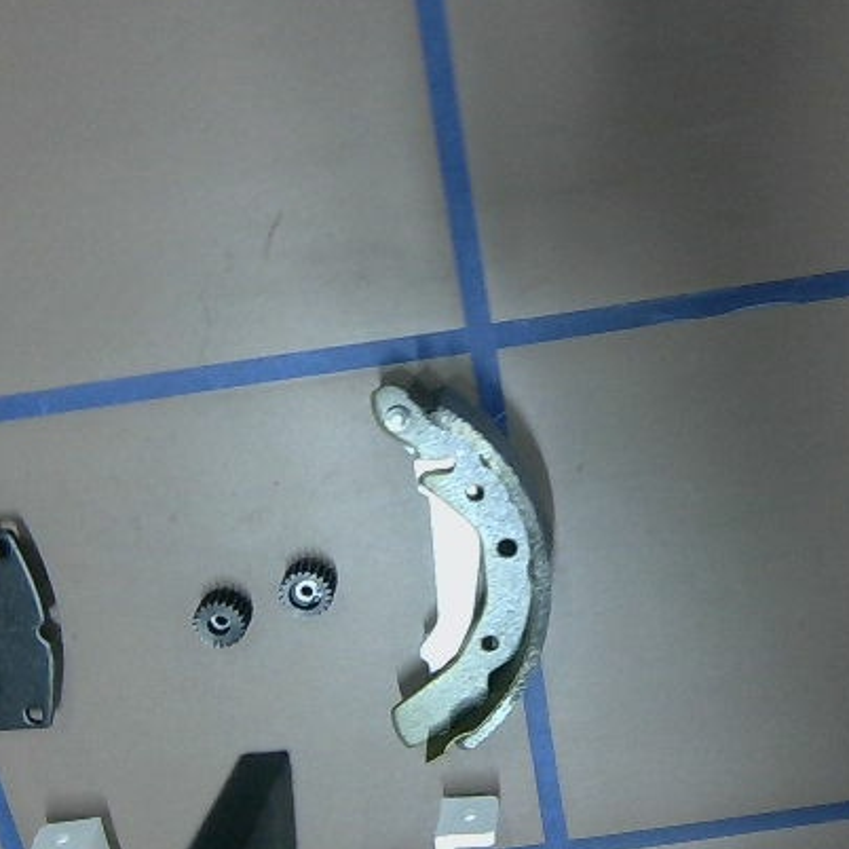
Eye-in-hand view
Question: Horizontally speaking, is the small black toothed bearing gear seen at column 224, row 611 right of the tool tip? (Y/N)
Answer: N

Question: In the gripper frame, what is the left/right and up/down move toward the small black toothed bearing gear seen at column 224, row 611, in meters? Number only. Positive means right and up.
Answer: (-0.132, -0.050)

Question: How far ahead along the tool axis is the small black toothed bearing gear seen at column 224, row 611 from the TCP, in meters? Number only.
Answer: 0.243

